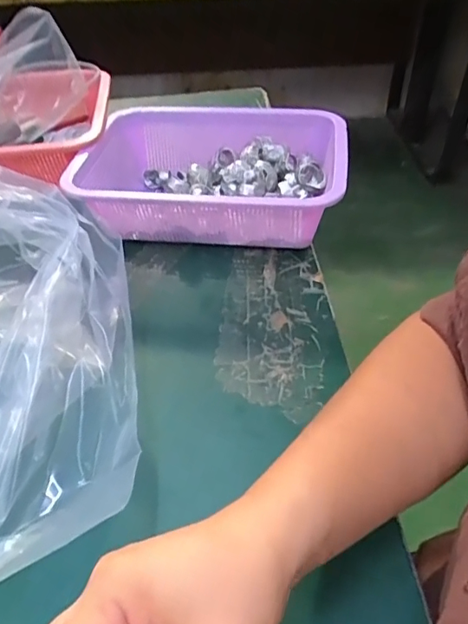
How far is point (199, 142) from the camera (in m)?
0.469
